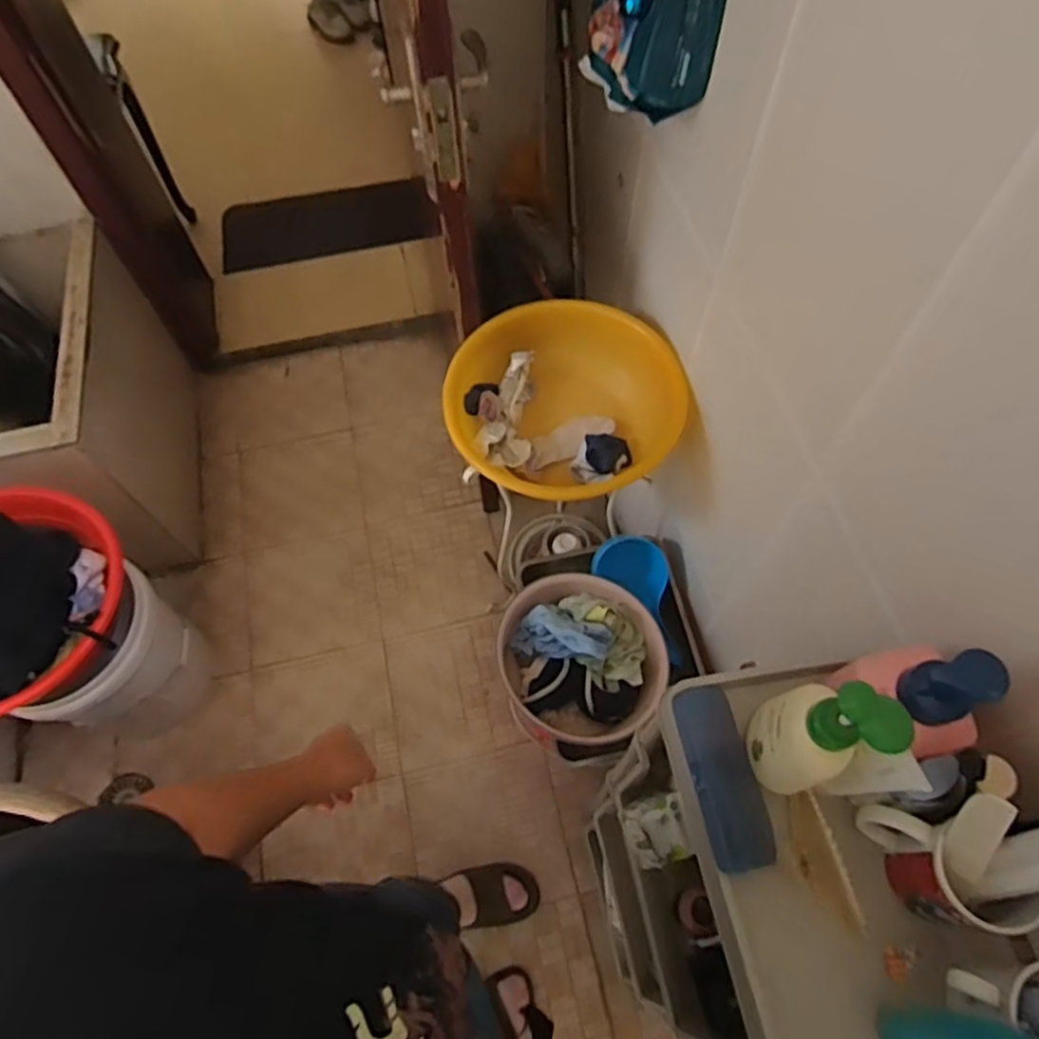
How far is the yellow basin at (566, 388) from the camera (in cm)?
107.8
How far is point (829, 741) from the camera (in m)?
0.489
